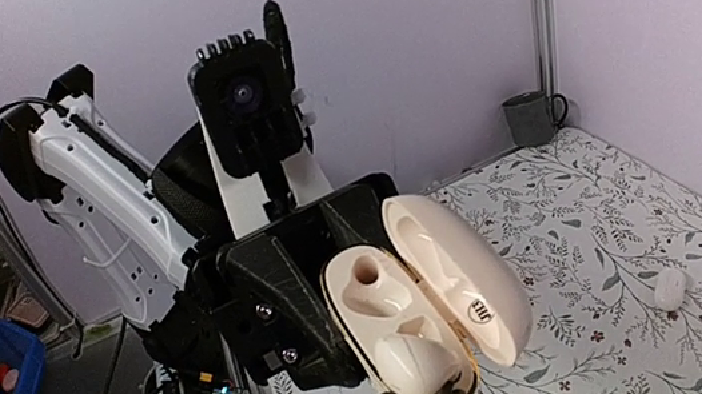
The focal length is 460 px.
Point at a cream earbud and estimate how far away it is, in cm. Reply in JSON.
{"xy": [415, 365], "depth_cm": 9.1}
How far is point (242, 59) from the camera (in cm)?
15.7
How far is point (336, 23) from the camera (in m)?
0.67
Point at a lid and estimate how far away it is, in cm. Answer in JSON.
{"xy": [481, 290], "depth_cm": 9.6}
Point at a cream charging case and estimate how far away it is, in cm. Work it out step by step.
Location: (454, 291)
Opposite edges: (360, 360), (490, 246)
Apparent span = sqrt((490 - 360)^2 + (360 - 246)^2) = 173 px
True span ≈ 4.1 cm
Distance = focal length * true span / apparent span = 460 * 4.1 / 173 = 10.9 cm
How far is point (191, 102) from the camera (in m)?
0.61
